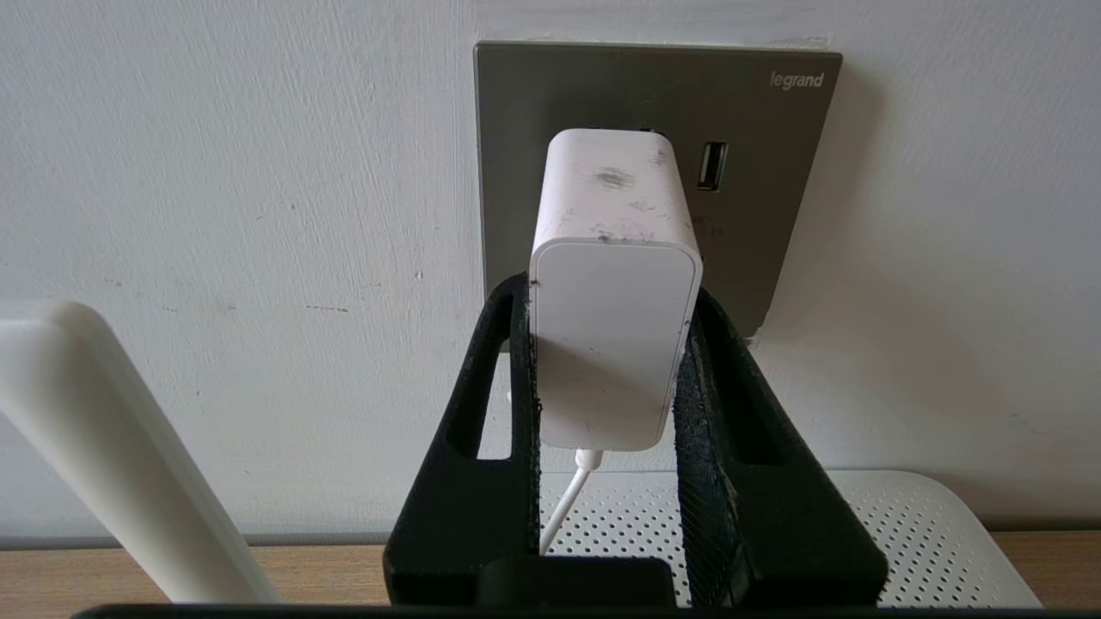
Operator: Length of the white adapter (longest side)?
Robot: roughly 75 mm
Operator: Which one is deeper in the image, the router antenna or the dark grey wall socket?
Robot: the dark grey wall socket
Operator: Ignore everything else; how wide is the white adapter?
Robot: roughly 30 mm
